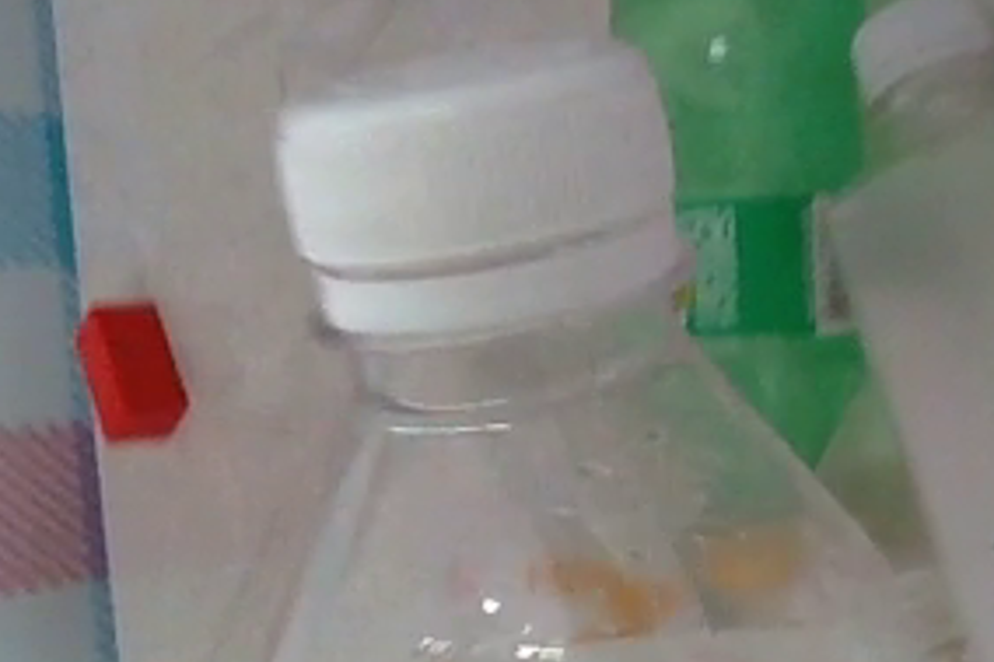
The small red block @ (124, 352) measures 4 centimetres across.
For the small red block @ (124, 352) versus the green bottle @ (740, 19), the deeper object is the small red block.
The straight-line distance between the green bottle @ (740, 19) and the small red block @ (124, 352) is 41 centimetres.
